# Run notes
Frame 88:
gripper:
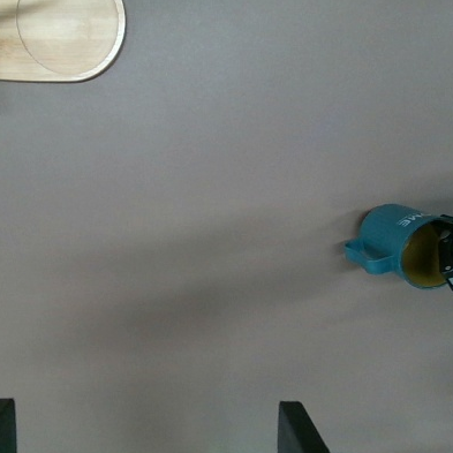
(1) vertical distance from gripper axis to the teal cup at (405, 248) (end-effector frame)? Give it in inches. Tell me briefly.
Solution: Approximately 1.0in up.
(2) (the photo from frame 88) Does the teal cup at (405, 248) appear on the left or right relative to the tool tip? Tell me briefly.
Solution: Right, judging by the image.
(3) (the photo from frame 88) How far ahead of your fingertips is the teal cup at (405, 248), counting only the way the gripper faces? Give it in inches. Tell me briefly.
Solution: 12.5in more.
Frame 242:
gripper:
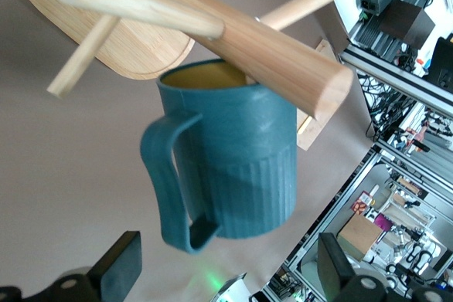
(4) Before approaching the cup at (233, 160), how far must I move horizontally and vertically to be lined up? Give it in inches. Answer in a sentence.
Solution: Move the gripper 0.1in right and 1.7in up.
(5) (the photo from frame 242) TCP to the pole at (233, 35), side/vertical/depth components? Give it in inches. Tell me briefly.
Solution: 0.1in right, 4.1in up and 0.9in back, relative to the hand.
